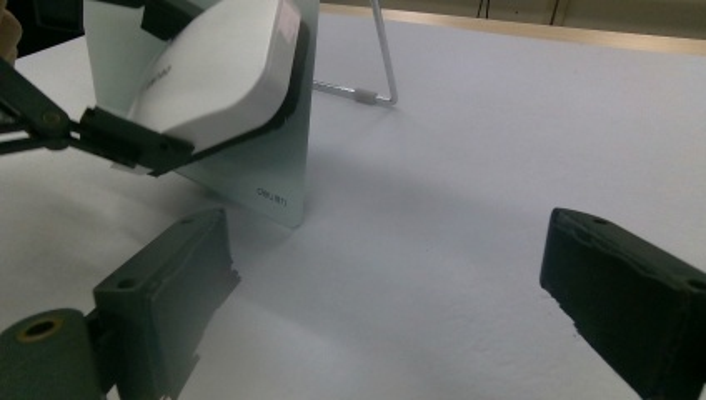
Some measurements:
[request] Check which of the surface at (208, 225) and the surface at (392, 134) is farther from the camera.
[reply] The surface at (392, 134).
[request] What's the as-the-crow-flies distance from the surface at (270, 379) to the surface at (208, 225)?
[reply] Approximately 89 millimeters.
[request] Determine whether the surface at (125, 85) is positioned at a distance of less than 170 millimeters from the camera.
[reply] No.
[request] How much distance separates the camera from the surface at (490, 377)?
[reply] Approximately 136 millimeters.
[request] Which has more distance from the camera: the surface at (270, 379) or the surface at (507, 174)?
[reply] The surface at (507, 174).
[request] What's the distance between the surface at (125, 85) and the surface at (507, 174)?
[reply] Approximately 265 millimeters.
